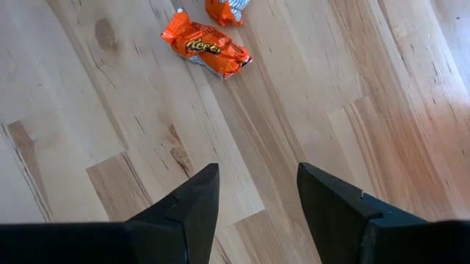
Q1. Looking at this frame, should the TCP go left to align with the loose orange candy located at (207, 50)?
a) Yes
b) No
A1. a

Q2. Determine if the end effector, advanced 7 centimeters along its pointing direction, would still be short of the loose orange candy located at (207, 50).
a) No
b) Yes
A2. b

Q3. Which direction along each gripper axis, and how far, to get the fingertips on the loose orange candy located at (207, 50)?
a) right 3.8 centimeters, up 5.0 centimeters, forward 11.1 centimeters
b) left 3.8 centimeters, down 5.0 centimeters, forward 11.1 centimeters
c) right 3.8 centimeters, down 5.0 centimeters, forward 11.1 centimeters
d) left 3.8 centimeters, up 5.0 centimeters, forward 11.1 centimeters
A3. d

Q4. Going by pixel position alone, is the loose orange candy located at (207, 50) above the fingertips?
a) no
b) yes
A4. b

